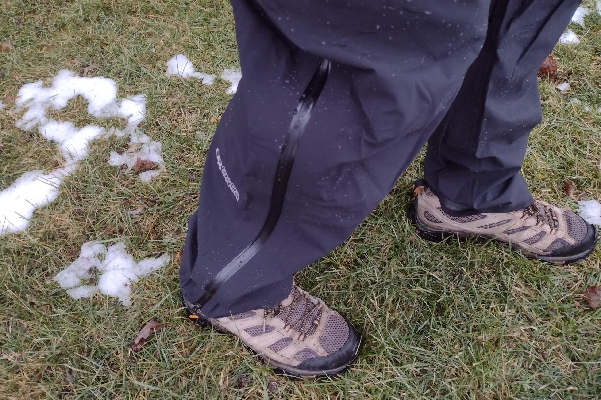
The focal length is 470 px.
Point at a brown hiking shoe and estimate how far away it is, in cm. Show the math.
Pixel: (510, 228)
Edges: (411, 211), (595, 242)
Size in the image = √((595 − 411)² + (242 − 211)²) = 187 px
True size ≈ 30.6 cm
Distance from the camera = focal length × true size / size in the image = 470 × 30.6 / 187 = 76.9 cm
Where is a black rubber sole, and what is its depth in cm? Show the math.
Pixel: (270, 362)
Edges: (187, 315), (342, 373)
Size in the image = √((342 − 187)² + (373 − 315)²) = 165 px
True size ≈ 23.8 cm
Distance from the camera = focal length × true size / size in the image = 470 × 23.8 / 165 = 67.8 cm
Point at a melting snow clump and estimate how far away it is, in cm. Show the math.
Pixel: (107, 270)
Edges: (54, 278), (168, 262)
Size in the image = √((168 − 54)² + (278 − 262)²) = 115 px
True size ≈ 18.7 cm
Distance from the camera = focal length × true size / size in the image = 470 × 18.7 / 115 = 76.4 cm
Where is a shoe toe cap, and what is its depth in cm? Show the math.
Pixel: (337, 355)
Edges: (298, 369), (361, 339)
Size in the image = √((361 − 298)² + (369 − 339)²) = 70 px
True size ≈ 10.0 cm
Distance from the camera = focal length × true size / size in the image = 470 × 10.0 / 70 = 67.1 cm
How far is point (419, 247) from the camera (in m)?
0.802
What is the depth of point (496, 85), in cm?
57.4
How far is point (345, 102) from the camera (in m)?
0.414
